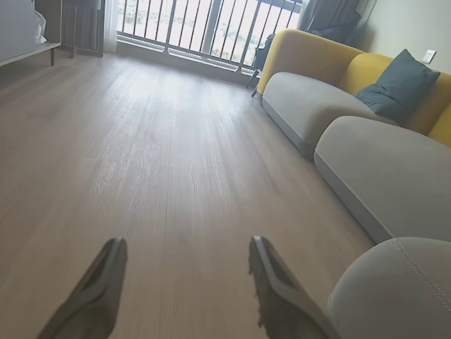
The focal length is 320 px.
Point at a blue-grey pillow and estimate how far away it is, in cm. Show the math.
Pixel: (394, 95)
Edge pixels: (376, 113), (420, 62)
Span in pixels = sqrt((420 - 376)**2 + (113 - 62)**2) = 67 px
Physical span ~ 32.2 cm
Depth = focal length * physical span / span in pixels = 320 * 32.2 / 67 = 153.8 cm
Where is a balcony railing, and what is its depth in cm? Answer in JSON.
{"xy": [214, 23], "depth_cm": 298.2}
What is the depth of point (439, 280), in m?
0.506
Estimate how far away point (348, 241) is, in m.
1.159
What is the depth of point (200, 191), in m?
1.200
